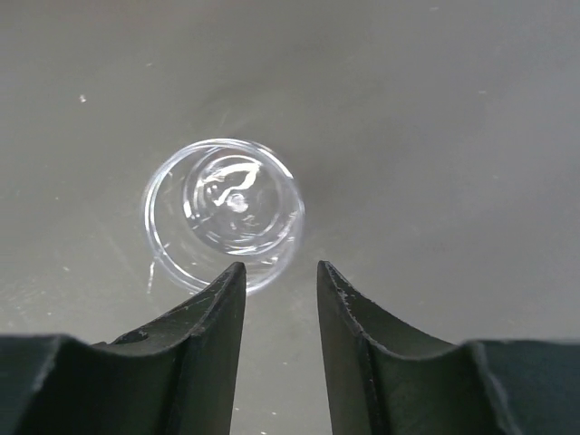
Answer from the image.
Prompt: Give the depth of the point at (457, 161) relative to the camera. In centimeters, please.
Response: 22.8

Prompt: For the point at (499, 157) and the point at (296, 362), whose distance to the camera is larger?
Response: point at (296, 362)

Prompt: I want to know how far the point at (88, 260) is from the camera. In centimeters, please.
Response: 25.2

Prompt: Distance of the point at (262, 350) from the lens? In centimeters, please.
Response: 26.4

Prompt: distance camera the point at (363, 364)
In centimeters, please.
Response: 6.0

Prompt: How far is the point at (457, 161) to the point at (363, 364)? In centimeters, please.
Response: 20.2

